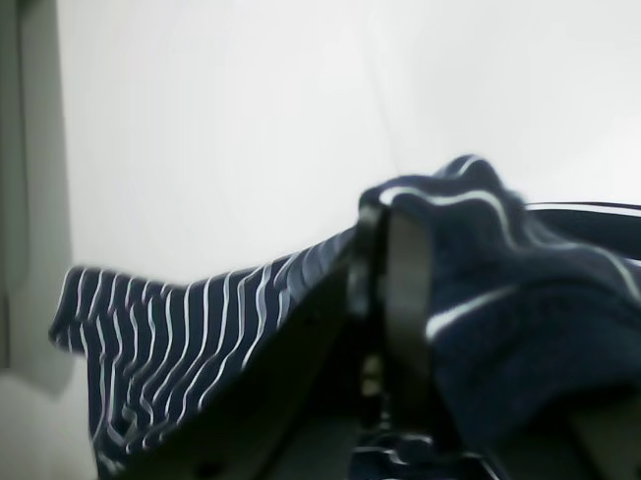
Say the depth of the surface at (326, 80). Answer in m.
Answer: About 0.453 m
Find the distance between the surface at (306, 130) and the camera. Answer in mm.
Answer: About 458 mm
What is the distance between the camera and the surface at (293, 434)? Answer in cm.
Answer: About 6.6 cm
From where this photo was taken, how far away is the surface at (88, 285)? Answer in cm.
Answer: About 65.0 cm
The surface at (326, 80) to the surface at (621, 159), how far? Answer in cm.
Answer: About 25.1 cm
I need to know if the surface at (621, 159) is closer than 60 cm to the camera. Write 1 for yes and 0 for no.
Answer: 1
